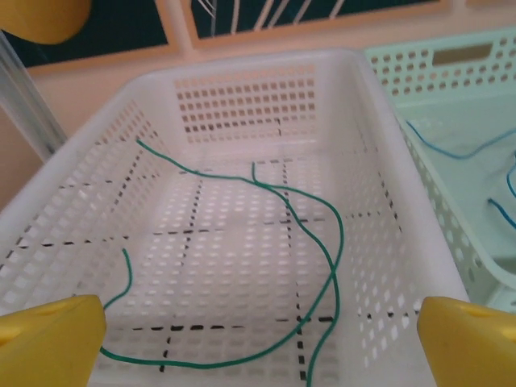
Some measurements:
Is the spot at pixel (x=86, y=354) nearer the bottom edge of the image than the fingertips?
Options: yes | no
yes

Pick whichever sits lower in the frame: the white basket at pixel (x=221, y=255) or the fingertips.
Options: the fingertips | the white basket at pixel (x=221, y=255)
the fingertips

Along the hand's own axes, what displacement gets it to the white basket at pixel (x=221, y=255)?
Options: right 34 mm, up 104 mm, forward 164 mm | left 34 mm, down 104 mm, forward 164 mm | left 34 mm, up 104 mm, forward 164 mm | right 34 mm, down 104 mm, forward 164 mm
left 34 mm, down 104 mm, forward 164 mm

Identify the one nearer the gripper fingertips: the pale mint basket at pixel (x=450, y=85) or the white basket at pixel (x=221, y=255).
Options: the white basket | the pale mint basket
the white basket

